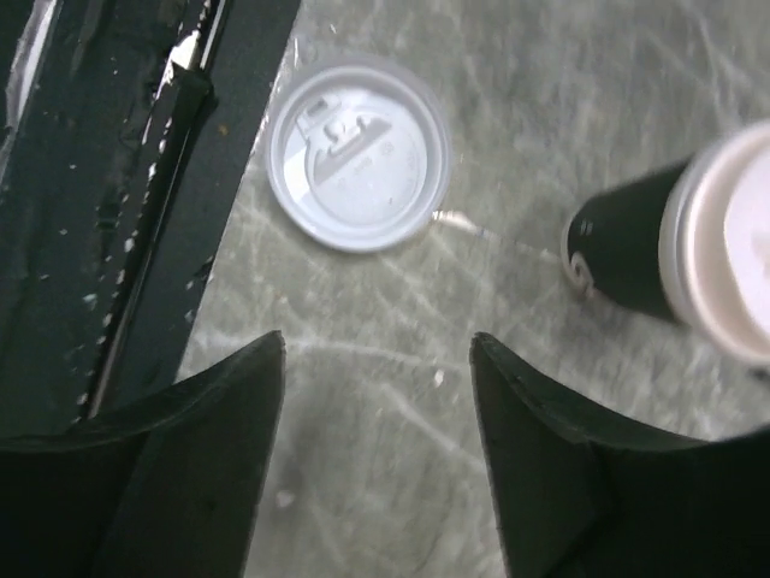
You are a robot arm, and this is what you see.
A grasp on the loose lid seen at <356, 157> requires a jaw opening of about 97 millimeters.
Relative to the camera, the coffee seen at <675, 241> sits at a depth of 165 millimeters.
